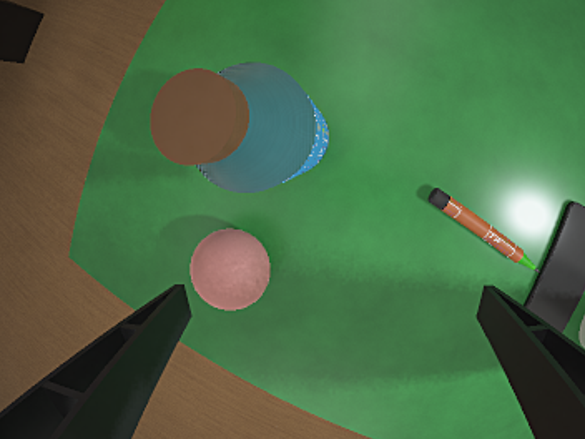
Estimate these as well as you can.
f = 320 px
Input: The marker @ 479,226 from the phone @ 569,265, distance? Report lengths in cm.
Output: Around 12 centimeters.
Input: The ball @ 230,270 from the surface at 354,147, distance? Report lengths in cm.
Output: Around 14 centimeters.
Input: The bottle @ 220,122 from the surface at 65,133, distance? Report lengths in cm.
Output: Around 131 centimeters.
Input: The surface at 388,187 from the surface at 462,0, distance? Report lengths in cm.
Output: Around 19 centimeters.
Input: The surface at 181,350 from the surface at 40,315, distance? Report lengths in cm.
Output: Around 91 centimeters.
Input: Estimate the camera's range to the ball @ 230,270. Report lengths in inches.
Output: Around 9 inches.
